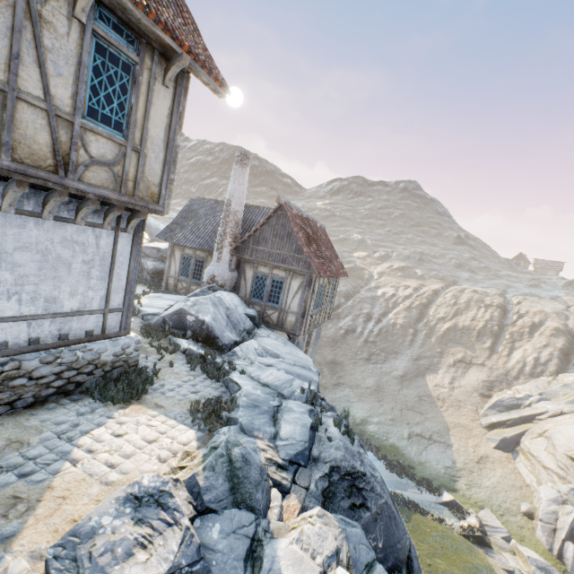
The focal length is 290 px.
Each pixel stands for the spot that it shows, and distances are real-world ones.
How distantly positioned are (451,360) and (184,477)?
3665 cm

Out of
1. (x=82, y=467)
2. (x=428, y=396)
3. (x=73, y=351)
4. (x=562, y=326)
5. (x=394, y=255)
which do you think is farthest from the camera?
(x=394, y=255)

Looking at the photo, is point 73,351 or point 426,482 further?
point 426,482

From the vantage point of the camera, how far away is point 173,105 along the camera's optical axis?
5.92 metres

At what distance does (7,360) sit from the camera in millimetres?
4828

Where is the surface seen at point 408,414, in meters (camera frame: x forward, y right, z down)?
(26.47, 11.21, 11.79)

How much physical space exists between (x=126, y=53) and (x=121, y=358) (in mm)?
6017

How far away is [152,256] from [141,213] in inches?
581

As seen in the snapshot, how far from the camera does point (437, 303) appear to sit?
145ft

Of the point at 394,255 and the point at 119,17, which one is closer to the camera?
the point at 119,17

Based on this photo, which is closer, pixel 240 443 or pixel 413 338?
pixel 240 443

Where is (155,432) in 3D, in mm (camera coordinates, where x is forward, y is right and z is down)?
(5250, -2404, 2666)

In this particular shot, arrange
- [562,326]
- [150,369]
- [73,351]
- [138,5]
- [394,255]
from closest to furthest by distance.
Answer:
[138,5], [73,351], [150,369], [562,326], [394,255]

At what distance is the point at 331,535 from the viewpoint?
11.9ft

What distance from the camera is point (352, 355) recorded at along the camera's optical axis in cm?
3441

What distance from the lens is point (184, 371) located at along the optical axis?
7.79 meters

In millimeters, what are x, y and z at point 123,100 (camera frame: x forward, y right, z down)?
(5066, -2889, -3301)

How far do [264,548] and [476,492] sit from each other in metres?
22.7

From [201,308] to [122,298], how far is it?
12.1 feet

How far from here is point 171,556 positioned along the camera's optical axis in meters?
2.79

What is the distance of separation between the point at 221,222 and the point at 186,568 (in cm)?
1297

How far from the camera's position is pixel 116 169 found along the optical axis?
523cm

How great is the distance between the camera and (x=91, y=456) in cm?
444
